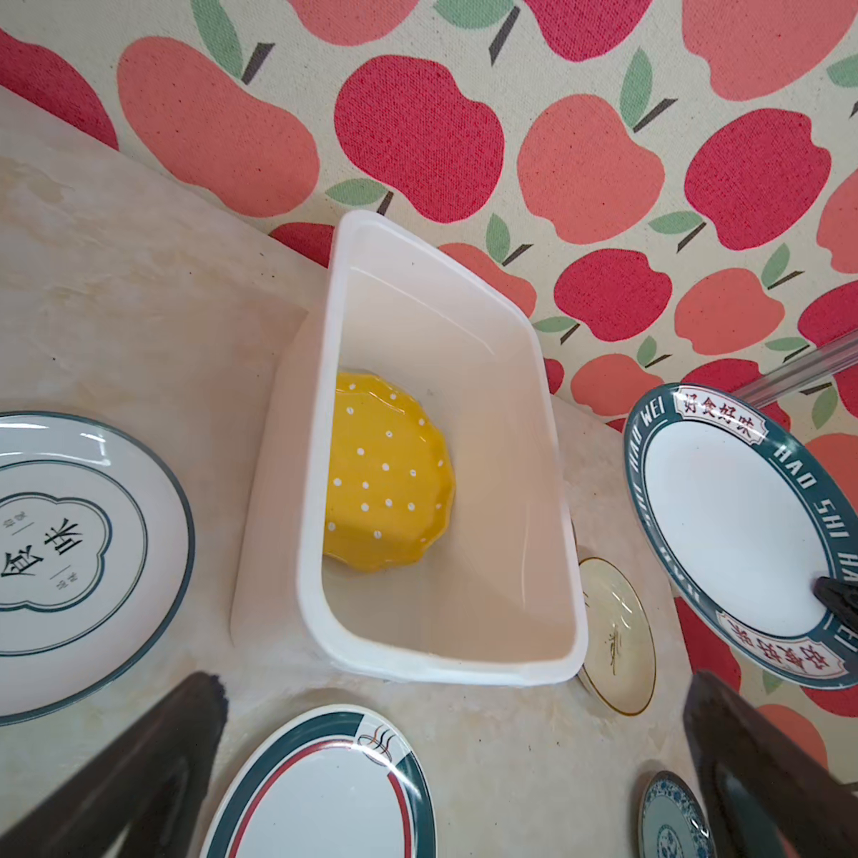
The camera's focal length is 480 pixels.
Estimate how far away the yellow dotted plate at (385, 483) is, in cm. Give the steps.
Real span ≈ 18.1 cm
Edge pixels: (384, 569), (399, 389)
Span in pixels = sqrt((399 - 384)^2 + (569 - 389)^2) = 181 px
Distance from the camera = focal length * real span / span in pixels = 480 * 18.1 / 181 = 48.0 cm
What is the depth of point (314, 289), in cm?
57.5
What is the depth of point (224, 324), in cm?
47.5
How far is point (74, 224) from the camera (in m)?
0.422
